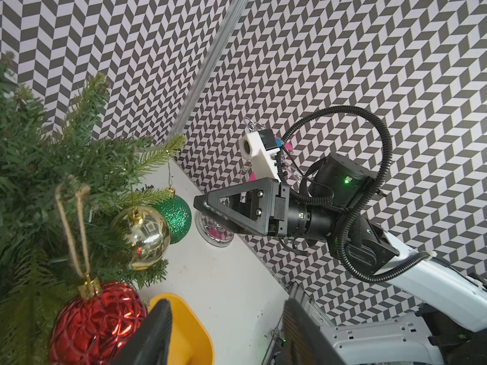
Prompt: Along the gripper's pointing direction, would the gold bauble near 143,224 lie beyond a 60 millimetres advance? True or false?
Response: true

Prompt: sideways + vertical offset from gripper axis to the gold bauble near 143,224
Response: left: 6.0 centimetres and down: 3.4 centimetres

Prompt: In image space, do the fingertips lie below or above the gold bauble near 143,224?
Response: below

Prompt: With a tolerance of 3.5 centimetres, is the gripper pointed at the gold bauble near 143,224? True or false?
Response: false

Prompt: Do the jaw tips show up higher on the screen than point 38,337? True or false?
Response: true

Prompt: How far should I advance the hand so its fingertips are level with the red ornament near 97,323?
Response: 1.4 centimetres

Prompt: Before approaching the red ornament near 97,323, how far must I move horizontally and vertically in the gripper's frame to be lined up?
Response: left: 6.5 centimetres and down: 3.7 centimetres

